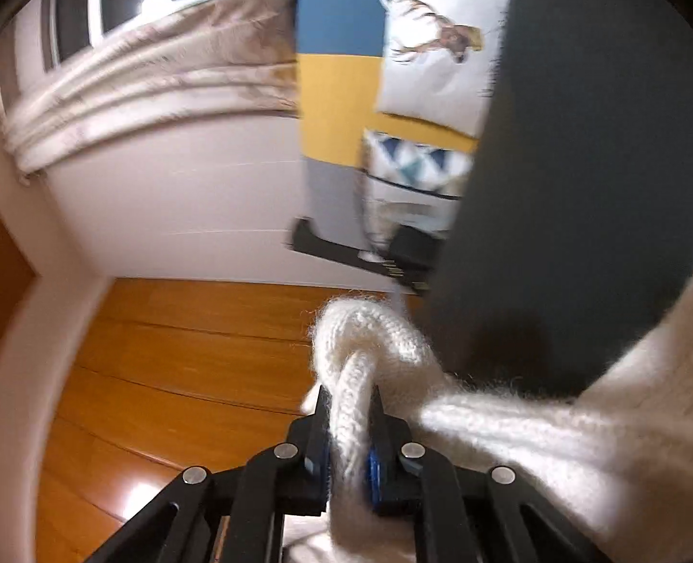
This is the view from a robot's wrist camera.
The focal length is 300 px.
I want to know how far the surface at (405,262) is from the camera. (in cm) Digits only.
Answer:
85.1
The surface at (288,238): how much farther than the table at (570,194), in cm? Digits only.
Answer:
134.3
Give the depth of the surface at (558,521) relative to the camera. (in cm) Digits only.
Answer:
3.8
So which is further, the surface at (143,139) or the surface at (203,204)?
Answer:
surface at (203,204)
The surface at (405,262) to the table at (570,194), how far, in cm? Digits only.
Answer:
70.0
